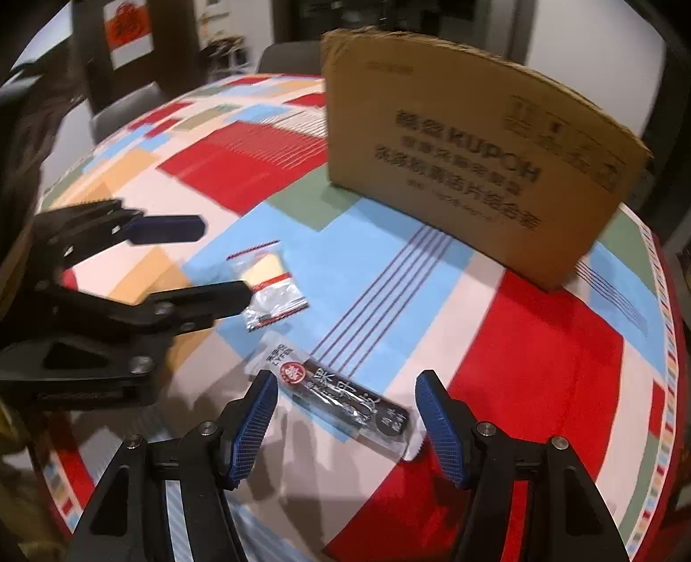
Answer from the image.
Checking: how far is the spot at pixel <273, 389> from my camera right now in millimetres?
110

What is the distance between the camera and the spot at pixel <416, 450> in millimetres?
113

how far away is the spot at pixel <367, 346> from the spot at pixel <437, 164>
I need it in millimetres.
136

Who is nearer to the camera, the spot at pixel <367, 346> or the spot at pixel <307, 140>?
spot at pixel <367, 346>

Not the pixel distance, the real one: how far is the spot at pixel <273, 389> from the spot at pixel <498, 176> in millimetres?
183

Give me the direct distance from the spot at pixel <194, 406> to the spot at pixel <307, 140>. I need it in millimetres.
327

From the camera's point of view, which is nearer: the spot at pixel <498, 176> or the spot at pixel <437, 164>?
spot at pixel <498, 176>

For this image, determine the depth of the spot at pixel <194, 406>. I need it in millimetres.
138

